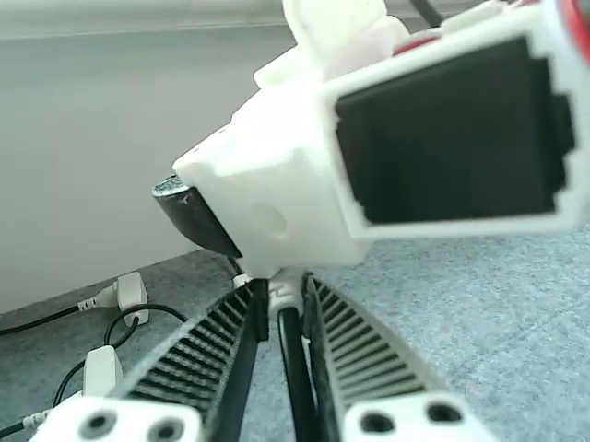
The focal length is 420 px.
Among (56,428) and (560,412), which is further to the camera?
(560,412)

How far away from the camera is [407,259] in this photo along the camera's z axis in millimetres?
503

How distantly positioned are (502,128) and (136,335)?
15.27 inches

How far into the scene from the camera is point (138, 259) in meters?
0.455

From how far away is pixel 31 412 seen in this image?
0.319 m

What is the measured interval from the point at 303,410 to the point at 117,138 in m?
0.369

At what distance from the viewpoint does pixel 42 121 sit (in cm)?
36.3

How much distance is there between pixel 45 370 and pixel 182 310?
0.126 m

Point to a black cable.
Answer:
(290, 368)

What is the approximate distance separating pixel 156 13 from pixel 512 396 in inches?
16.76

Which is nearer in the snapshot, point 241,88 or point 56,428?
point 56,428

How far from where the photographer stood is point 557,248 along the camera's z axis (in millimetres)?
505

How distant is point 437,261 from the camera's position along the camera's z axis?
49.4cm

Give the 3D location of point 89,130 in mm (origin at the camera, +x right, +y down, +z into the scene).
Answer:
(-189, -85, 386)

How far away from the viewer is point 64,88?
364 millimetres

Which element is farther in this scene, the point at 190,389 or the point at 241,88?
the point at 241,88

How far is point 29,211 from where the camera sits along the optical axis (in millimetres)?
381

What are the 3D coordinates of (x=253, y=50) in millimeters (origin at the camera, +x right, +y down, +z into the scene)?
(-45, -184, 445)
